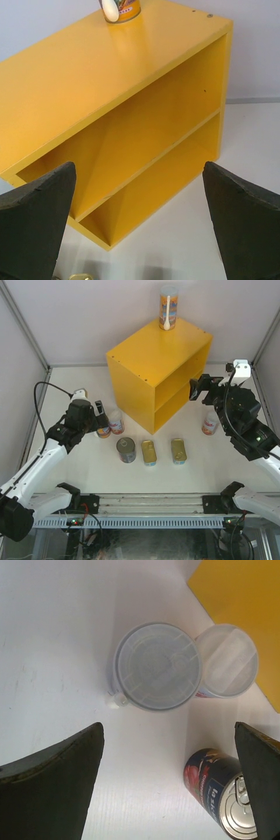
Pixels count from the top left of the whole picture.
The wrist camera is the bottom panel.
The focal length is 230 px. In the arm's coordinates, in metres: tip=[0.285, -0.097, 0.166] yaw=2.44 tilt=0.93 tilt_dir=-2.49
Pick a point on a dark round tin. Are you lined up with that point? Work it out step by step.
Dark round tin: pixel (226, 793)
Going straight down, the gripper lands at: (137, 716)
Gap right in the image ≈ 0.072 m
Gap up in the image ≈ -0.071 m
Image right, in the arm's axes = (cos(yaw), sin(yaw)) = (cos(2.44), sin(2.44)) = (-0.764, 0.645)
Image up, in the arm's axes = (-sin(yaw), cos(yaw)) = (-0.645, -0.764)
Move = gap right × image right + gap up × image up = 0.072 × (-0.764, 0.645) + (-0.071) × (-0.645, -0.764) = (-0.009, 0.101) m
Target = tip + move = (0.285, -0.097) + (-0.009, 0.101) = (0.276, 0.004) m
Length of the move = √((-0.009)² + 0.101²) = 0.101 m
Lined up (within 0.02 m)? 0.101 ≥ 0.02, so no
